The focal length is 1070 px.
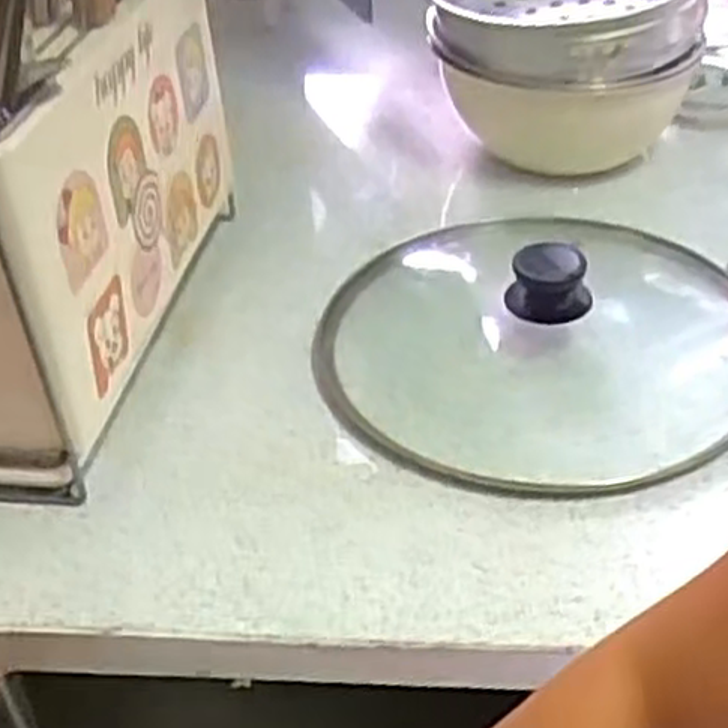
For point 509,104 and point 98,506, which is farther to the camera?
point 509,104

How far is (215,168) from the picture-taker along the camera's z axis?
0.883m

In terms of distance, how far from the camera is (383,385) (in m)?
0.761

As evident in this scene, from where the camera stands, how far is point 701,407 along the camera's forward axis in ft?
2.368

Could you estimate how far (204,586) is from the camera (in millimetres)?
633

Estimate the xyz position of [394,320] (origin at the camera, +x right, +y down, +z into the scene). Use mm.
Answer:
(24, -34, 838)

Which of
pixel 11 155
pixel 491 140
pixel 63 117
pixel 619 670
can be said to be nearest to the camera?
pixel 619 670

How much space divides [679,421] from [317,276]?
0.351 m

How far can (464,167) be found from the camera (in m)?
1.053

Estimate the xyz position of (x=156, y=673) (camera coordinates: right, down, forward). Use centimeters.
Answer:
(-11.1, 16.7, 59.6)

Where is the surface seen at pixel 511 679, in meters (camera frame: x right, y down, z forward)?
(0.078, 0.167, 0.563)

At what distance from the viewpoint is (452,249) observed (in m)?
0.904

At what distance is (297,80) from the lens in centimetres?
137.8

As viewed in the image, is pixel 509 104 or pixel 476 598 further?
pixel 509 104

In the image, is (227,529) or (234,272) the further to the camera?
(234,272)

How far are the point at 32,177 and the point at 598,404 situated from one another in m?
0.386

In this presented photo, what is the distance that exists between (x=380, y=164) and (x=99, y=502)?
0.514 meters

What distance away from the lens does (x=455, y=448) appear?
702 mm

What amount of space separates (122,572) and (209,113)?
0.387 m

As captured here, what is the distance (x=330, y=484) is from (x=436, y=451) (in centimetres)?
7.1

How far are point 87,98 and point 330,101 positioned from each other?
89.3 centimetres

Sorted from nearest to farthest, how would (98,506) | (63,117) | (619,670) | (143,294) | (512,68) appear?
(619,670) < (63,117) < (98,506) < (143,294) < (512,68)

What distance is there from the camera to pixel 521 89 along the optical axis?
0.894m
